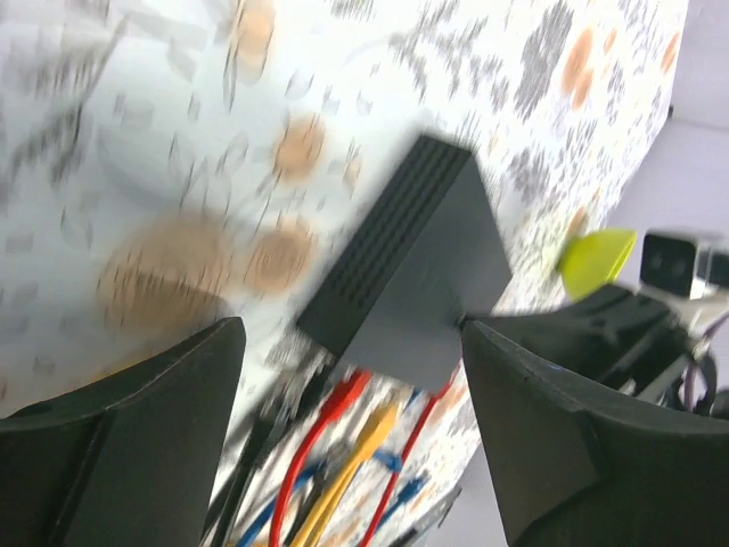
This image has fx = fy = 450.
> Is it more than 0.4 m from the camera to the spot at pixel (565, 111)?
no
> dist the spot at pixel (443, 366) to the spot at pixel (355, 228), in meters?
Taking depth into account, the spot at pixel (443, 366) and the spot at pixel (355, 228) are 0.132 m apart.
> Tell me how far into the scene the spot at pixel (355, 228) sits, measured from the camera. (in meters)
The spot at pixel (355, 228) is at a depth of 0.183 m.
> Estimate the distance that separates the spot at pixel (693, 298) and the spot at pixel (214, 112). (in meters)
In the real scene, the spot at pixel (693, 298) and the spot at pixel (214, 112) are separated by 0.307 m, point to point.
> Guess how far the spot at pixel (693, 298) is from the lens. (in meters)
As far as I can tell, the spot at pixel (693, 298) is 0.281 m from the camera.
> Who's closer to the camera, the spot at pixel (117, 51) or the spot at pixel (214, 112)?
The nearer to the camera, of the spot at pixel (117, 51) and the spot at pixel (214, 112), is the spot at pixel (117, 51).
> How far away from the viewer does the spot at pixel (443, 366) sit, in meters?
Measured from the camera, the spot at pixel (443, 366) is 0.277 m away.
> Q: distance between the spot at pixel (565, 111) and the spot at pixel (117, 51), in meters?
The vector from the spot at pixel (565, 111) to the spot at pixel (117, 51) has a length of 0.306 m.
